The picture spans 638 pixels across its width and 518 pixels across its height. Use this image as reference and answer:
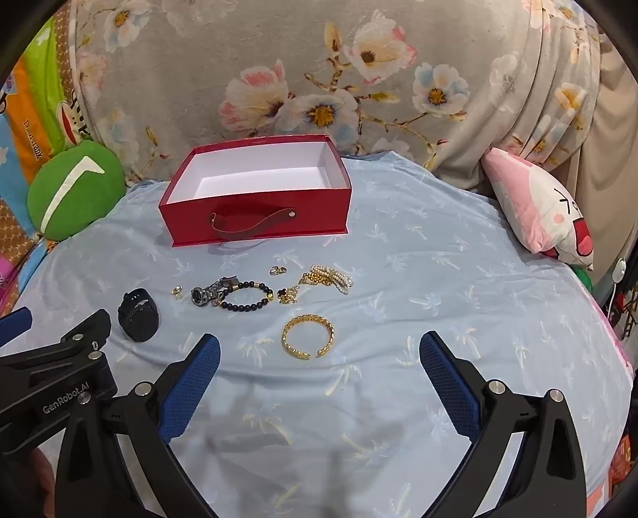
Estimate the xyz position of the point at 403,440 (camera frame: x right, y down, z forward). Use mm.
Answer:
(79, 166, 185)

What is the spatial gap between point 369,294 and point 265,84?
52.0cm

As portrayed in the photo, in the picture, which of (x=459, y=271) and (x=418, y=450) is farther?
(x=459, y=271)

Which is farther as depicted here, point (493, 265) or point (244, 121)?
point (244, 121)

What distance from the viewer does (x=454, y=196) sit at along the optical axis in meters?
0.56

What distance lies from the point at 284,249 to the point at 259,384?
0.23 m

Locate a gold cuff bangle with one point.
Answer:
(308, 337)

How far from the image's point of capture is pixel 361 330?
287 mm

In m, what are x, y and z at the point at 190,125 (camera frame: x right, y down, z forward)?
(-0.345, -0.377, 0.507)

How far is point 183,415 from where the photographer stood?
0.07 meters

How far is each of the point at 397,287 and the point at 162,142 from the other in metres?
0.70

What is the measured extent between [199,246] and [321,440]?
14.21 inches

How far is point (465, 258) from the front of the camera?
408 millimetres

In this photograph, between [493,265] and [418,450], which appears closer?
[418,450]

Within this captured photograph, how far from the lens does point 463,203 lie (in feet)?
1.82

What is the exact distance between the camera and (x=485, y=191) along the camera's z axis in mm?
632

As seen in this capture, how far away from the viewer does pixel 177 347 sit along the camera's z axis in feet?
0.82

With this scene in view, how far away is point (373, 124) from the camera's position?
22.25 inches
